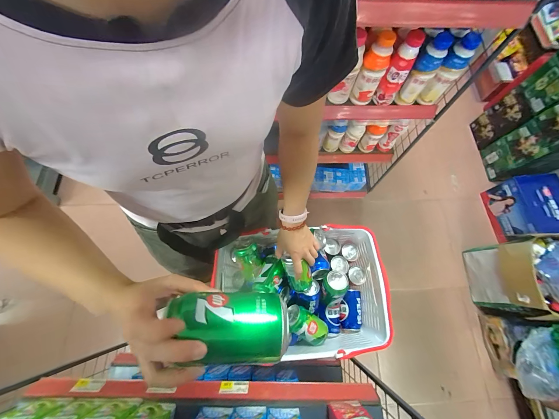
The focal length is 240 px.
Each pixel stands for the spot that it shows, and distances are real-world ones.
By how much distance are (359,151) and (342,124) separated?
0.214m

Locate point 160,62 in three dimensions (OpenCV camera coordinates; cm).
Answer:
(-8.7, -10.9, 17.9)

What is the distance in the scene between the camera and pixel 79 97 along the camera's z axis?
0.172m

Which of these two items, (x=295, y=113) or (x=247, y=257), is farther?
(x=247, y=257)

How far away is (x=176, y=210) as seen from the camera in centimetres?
39.2

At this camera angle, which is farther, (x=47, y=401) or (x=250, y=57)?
(x=47, y=401)

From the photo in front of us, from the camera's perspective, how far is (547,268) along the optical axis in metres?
0.953

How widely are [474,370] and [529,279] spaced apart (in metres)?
0.520

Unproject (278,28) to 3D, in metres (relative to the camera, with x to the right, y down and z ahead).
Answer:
(-0.001, -0.152, 0.203)

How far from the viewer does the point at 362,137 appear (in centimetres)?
94.5

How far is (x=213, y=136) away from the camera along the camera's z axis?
0.247m

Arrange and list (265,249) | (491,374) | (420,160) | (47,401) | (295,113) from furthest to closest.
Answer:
(420,160), (491,374), (265,249), (47,401), (295,113)

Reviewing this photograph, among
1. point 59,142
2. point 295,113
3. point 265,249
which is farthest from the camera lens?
point 265,249

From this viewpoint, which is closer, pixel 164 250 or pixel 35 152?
pixel 35 152

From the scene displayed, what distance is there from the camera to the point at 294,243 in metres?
0.549

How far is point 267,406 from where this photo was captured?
1.647 feet

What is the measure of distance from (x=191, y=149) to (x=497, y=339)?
61.59 inches

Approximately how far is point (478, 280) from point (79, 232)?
1588 mm

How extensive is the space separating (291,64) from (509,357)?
1.546 metres

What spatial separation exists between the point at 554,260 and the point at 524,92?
3.262ft

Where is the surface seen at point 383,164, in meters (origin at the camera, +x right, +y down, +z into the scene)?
(0.494, -0.215, 1.147)

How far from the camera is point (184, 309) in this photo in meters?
0.225

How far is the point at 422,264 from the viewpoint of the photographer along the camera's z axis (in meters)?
1.399
